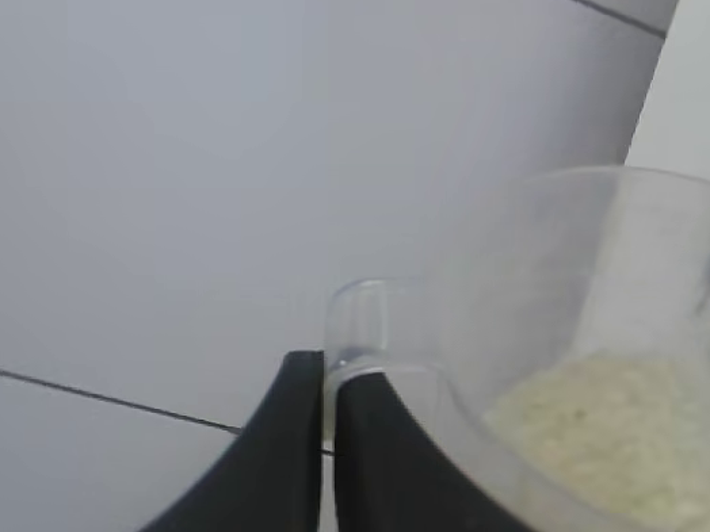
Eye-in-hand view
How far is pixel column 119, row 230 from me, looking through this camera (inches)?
18.3 in.

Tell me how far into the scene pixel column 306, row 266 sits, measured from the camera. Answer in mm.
497 mm.

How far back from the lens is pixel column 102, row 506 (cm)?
48.0 cm.

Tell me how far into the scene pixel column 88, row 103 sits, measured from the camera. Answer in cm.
45.0 cm.

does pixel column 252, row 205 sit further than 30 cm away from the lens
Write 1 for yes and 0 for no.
1

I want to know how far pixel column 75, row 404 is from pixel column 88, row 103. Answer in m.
0.200 m.

